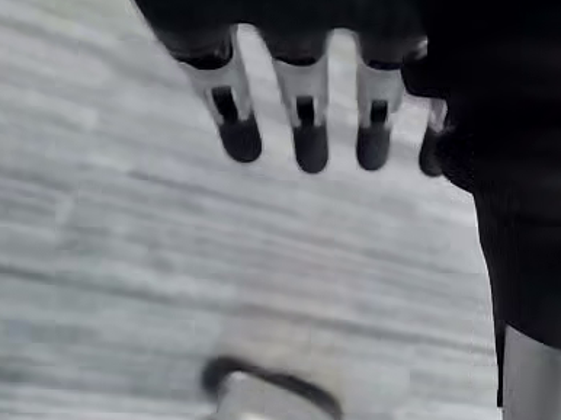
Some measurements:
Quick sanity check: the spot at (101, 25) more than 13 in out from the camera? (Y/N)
Y
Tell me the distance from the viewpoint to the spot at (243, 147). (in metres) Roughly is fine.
0.20 m
